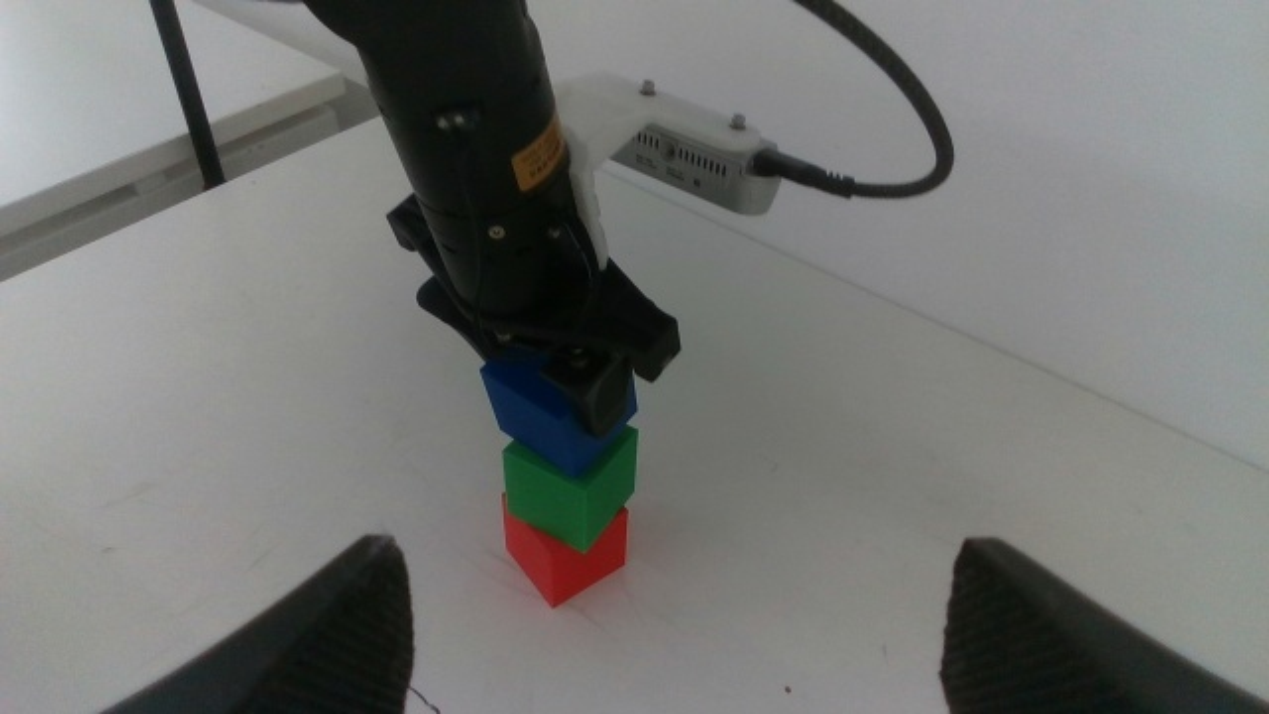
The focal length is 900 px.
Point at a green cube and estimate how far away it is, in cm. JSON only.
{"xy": [566, 504], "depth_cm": 44.3}
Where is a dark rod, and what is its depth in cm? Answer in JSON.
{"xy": [201, 125], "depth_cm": 80.9}
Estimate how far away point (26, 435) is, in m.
0.567
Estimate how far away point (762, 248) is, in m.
0.747
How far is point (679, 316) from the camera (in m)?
0.679
